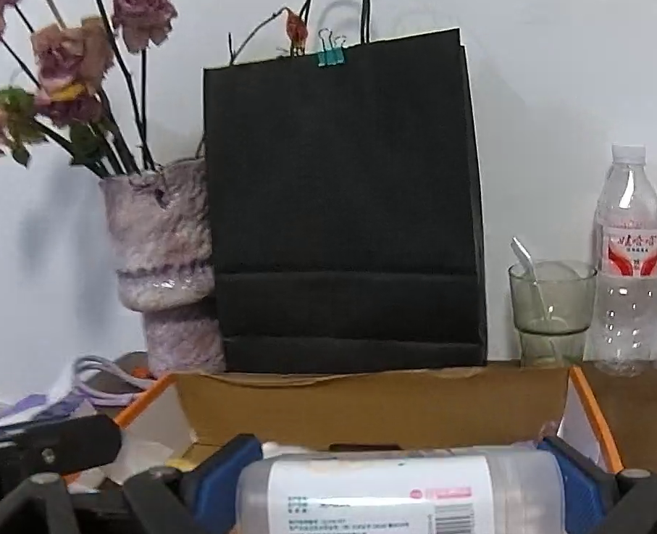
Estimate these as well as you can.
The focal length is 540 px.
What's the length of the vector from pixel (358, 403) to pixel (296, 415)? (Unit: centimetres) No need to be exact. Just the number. 5
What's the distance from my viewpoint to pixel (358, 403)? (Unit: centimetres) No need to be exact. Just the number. 40
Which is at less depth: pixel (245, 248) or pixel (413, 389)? pixel (413, 389)
